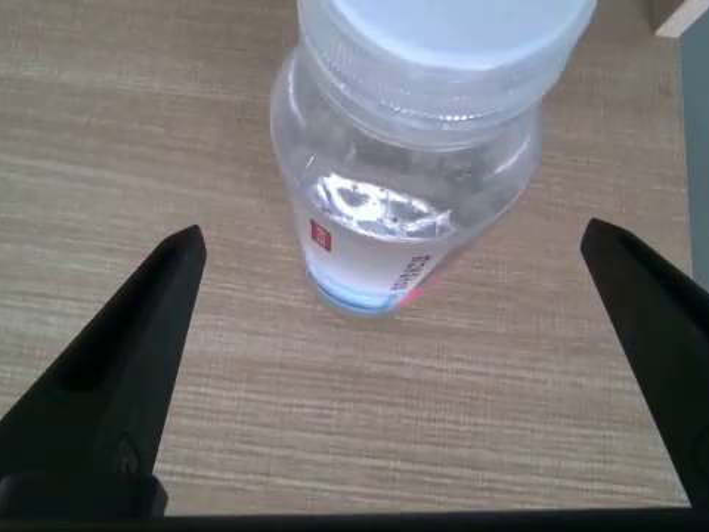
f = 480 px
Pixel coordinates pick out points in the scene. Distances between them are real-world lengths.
Measured point to point, point [392, 130] and point [545, 207] are 21.8 centimeters apart.
The straight-line distance between point [164, 349] and point [576, 120] is 27.1 centimeters.
Point [149, 170] lies at a distance from point [590, 90] of about 25.9 centimeters.
In this image, the depth of point [164, 349] is roughly 9.4 centimeters.
Point [531, 392] sits 24.4 centimeters from the camera.
The camera is separated from point [149, 170] by 26.0 centimeters.
